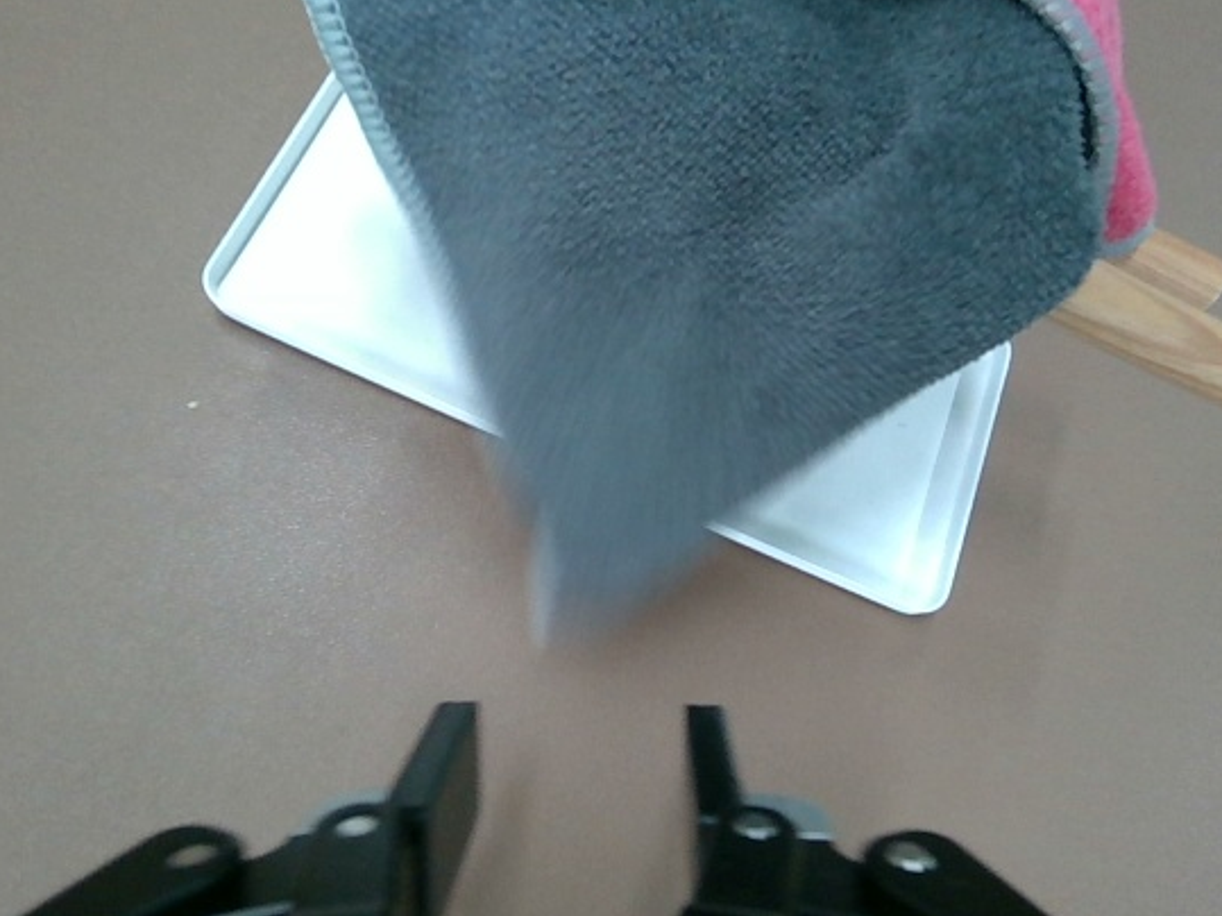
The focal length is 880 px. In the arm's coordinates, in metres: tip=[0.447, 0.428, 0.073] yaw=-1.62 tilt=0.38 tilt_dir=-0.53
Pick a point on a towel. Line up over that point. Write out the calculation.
Towel: at (747, 143)
Where the gripper would land: (549, 721)
Offset right in the picture ≈ 0.024 m
Offset up in the picture ≈ 0.102 m
Picture right, in the arm's axes = (cos(yaw), sin(yaw)) = (cos(-1.62), sin(-1.62)) = (-0.049, -0.999)
Picture up, in the arm's axes = (-sin(yaw), cos(yaw)) = (0.999, -0.049)
Move = offset right × picture right + offset up × picture up = 0.024 × (-0.049, -0.999) + 0.102 × (0.999, -0.049) = (0.101, -0.029) m
New position = tip + move = (0.447, 0.428) + (0.101, -0.029) = (0.548, 0.399) m
Length of the move = √(0.101² + (-0.029)²) = 0.105 m
Lined up already (within 0.02 m)? 0.105 ≥ 0.02, so no
